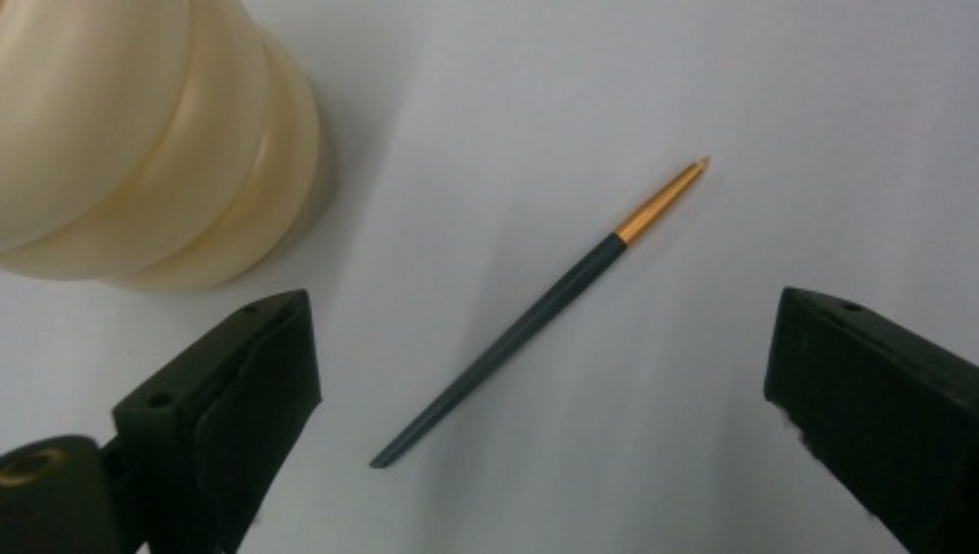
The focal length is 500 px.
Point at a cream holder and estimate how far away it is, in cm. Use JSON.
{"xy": [148, 139], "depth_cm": 11.1}
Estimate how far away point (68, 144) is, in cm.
9.6
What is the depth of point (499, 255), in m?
0.17
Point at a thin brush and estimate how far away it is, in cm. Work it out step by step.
Pixel: (543, 312)
Endpoints: (376, 467), (705, 160)
Size in the image = sqrt((705 - 376)^2 + (467 - 160)^2) = 450 px
Real size ≈ 15.0 cm
Depth = focal length * real size / size in the image = 500 * 15.0 / 450 = 16.7 cm
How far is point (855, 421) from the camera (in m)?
0.07
